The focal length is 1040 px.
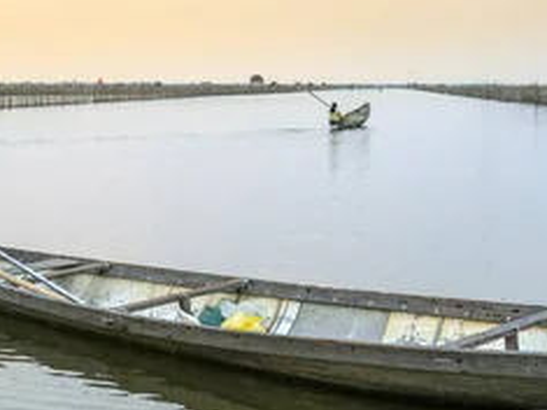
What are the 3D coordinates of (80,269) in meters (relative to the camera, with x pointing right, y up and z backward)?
(-2.08, -0.70, -11.53)

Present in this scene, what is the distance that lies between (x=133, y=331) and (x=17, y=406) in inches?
46.8

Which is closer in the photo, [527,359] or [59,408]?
[527,359]

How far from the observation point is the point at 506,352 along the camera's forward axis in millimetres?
6709

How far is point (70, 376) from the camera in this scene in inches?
361

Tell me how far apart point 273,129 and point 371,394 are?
49.7 metres

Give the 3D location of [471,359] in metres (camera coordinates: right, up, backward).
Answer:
(1.33, -1.04, -6.90)

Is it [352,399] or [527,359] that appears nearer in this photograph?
[527,359]

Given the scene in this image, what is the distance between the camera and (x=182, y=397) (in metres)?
8.44

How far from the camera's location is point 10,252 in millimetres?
12248

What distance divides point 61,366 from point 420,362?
12.2 feet

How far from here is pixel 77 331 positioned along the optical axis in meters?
10.1

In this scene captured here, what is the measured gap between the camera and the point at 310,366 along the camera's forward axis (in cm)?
795

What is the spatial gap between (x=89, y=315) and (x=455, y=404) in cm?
363

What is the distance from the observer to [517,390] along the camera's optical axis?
6.76 metres

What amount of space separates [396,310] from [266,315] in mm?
1448

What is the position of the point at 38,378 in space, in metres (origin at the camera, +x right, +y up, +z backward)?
(-2.00, -1.49, -9.16)

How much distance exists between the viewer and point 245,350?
8.29m

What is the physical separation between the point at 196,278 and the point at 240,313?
53.0 inches

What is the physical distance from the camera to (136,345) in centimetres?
941
